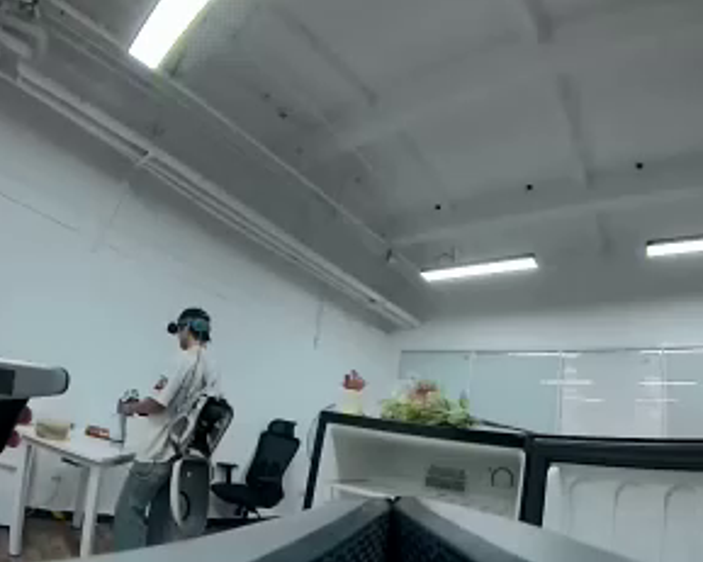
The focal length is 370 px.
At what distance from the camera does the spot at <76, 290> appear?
106.8 inches.
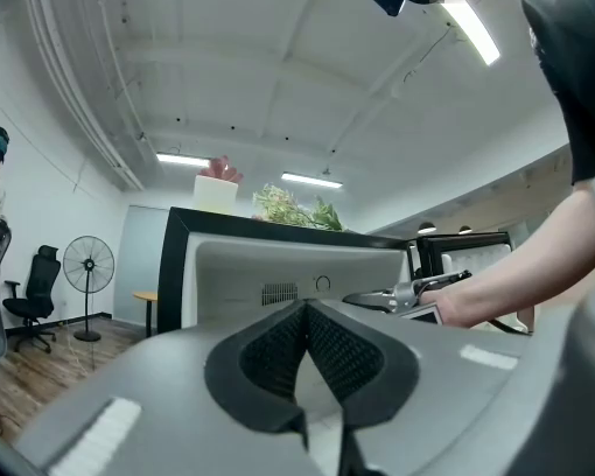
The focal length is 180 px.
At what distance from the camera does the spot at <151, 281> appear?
122.0 inches.
